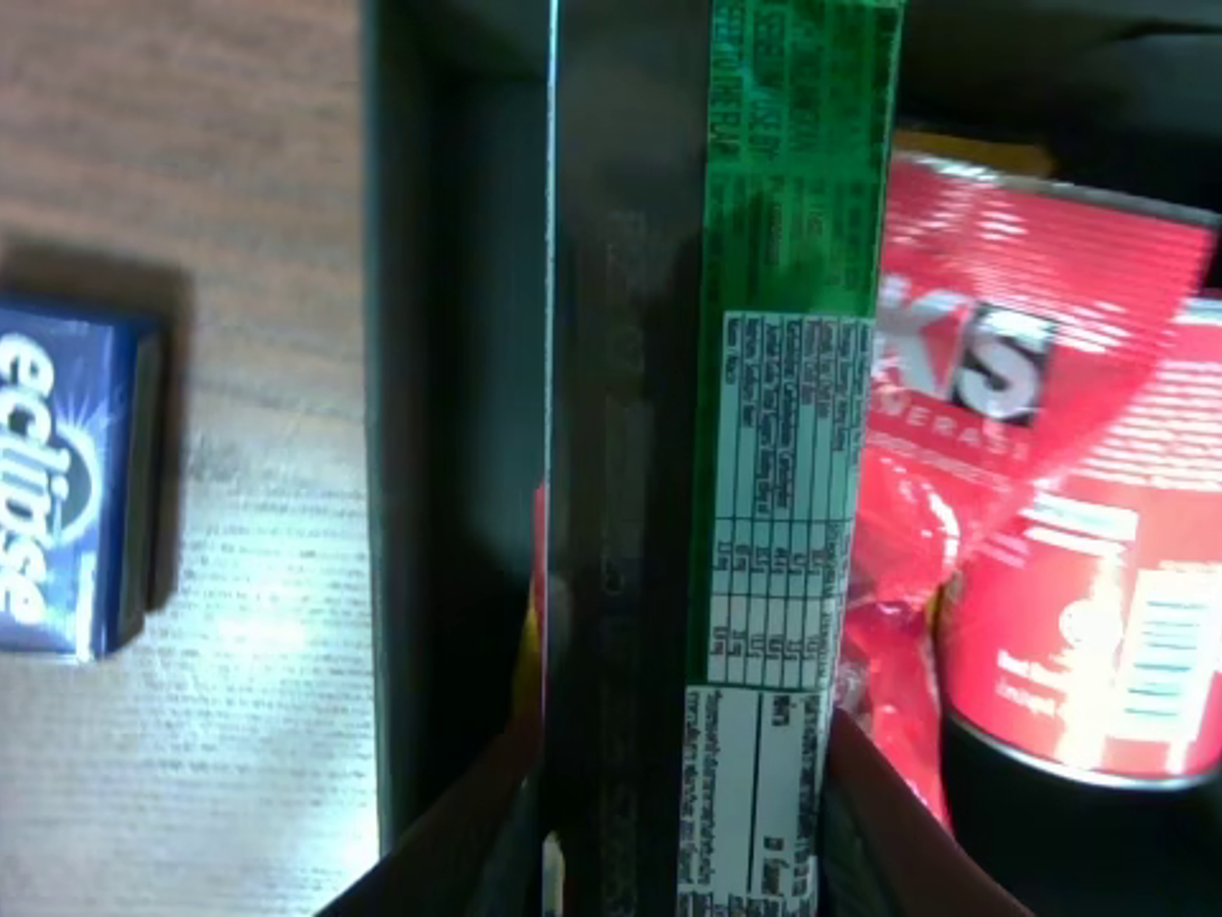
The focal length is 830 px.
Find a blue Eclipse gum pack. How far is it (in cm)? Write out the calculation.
Location: (42, 368)
Endpoints: (26, 650), (48, 302)
Span in the image = sqrt((48 - 26)**2 + (650 - 302)**2) = 349 px
Physical span ~ 7.6 cm
Distance = focal length * physical span / span in the image = 830 * 7.6 / 349 = 18.1 cm
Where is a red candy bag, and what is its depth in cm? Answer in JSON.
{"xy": [1042, 271], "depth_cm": 14.4}
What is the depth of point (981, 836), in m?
0.207
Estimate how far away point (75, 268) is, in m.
0.185
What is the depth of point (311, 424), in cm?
20.0
